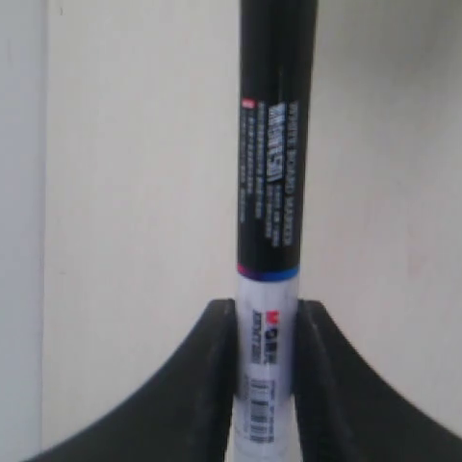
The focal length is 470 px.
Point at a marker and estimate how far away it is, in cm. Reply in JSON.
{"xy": [278, 28], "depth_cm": 8.5}
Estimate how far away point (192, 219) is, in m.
0.20
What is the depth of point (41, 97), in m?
0.25
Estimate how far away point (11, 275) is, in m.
0.27
